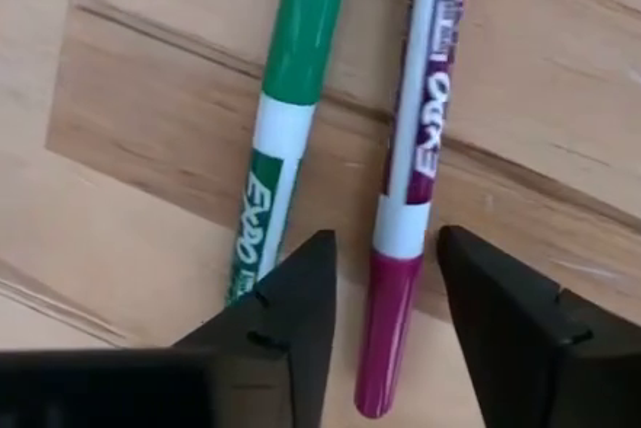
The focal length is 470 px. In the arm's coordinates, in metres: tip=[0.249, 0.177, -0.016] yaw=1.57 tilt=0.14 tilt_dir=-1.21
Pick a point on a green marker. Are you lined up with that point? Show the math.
Green marker: at (288, 93)
Spot straight below the gripper: (397, 246)
Offset right in the image ≈ -0.022 m
Offset up in the image ≈ 0.037 m
Image right, in the arm's axes = (cos(yaw), sin(yaw)) = (cos(1.57), sin(1.57)) = (0.001, 1.000)
Image up, in the arm's axes = (-sin(yaw), cos(yaw)) = (-1.000, 0.001)
Move = offset right * image right + offset up * image up = -0.022 * (0.001, 1.000) + 0.037 * (-1.000, 0.001) = (-0.037, -0.022) m
Target = tip + move = (0.249, 0.177) + (-0.037, -0.022) = (0.212, 0.155) m
Distance to move = sqrt((-0.037)^2 + (-0.022)^2) = 0.043 m
Lined up (within 0.02 m)? 0.043 >= 0.02, so no
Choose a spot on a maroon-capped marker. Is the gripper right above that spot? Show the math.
Maroon-capped marker: at (409, 153)
Spot straight below the gripper: (397, 246)
Offset right in the image ≈ 0.002 m
Offset up in the image ≈ 0.026 m
Image right, in the arm's axes = (cos(yaw), sin(yaw)) = (cos(1.57), sin(1.57)) = (0.001, 1.000)
Image up, in the arm's axes = (-sin(yaw), cos(yaw)) = (-1.000, 0.001)
Move = offset right * image right + offset up * image up = 0.002 * (0.001, 1.000) + 0.026 * (-1.000, 0.001) = (-0.026, 0.002) m
Target = tip + move = (0.249, 0.177) + (-0.026, 0.002) = (0.223, 0.179) m
Distance to move = sqrt((-0.026)^2 + 0.002^2) = 0.026 m
Lined up (within 0.02 m)? 0.026 >= 0.02, so no
